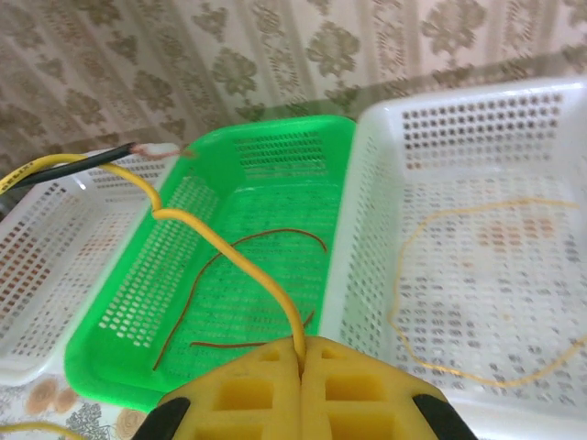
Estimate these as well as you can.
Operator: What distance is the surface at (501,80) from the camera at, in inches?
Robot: 17.6 in
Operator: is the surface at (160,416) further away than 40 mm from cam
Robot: Yes
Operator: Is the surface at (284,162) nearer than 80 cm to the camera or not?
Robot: Yes
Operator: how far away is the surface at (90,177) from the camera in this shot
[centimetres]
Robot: 61.1 cm
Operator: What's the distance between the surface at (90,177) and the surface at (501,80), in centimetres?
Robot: 64.3 cm
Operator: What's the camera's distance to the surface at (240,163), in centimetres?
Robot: 55.0 cm
